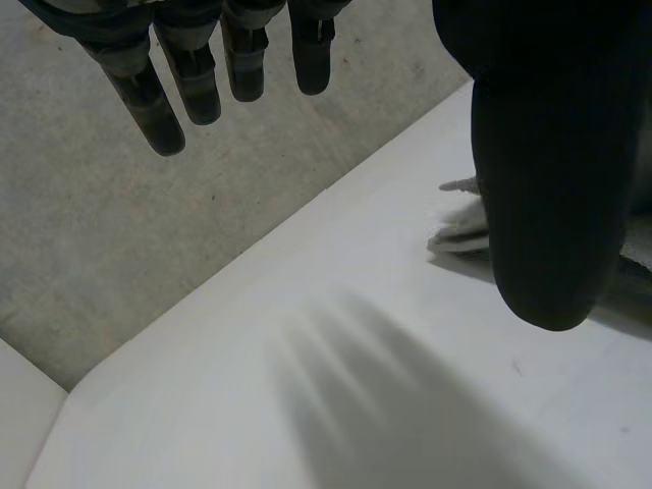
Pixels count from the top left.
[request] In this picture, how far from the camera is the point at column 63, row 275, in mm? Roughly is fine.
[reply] 591 mm
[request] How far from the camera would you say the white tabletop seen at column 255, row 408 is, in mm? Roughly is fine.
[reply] 301 mm
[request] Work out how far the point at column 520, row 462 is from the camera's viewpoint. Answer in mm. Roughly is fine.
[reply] 165 mm
